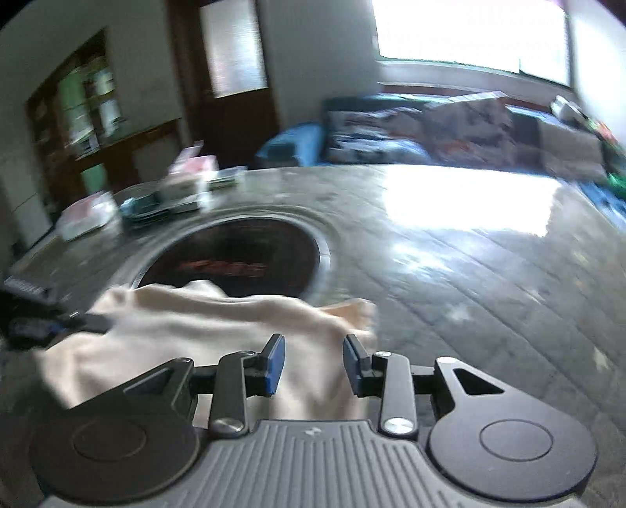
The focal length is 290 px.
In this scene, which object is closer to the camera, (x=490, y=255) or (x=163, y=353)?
(x=163, y=353)

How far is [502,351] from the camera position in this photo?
0.178 metres

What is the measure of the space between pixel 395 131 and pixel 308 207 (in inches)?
61.74

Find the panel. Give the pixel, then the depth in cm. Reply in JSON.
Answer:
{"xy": [243, 258], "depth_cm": 33.0}

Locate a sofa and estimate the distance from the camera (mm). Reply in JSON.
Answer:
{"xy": [304, 144], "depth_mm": 1434}

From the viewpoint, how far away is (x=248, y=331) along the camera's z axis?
0.202 meters

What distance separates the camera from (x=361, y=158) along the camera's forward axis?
5.111ft

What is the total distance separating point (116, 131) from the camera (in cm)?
207.2

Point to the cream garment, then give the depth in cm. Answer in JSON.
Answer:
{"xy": [204, 328], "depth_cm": 21.2}

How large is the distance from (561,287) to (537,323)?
72mm

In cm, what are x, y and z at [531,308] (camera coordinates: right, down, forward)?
(19.5, 3.4, 20.3)

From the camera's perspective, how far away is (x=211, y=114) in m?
2.280

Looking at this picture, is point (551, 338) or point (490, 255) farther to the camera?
point (490, 255)

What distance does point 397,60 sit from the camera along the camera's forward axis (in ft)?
6.700

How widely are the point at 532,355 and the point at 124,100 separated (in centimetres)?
328.5

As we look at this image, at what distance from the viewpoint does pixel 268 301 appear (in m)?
0.221

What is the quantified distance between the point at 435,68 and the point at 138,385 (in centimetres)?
284.7

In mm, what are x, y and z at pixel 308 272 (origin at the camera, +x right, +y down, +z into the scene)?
(-5, 2, 295)

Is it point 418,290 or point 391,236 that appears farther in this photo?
point 391,236

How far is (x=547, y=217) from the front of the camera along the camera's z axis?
0.323 m
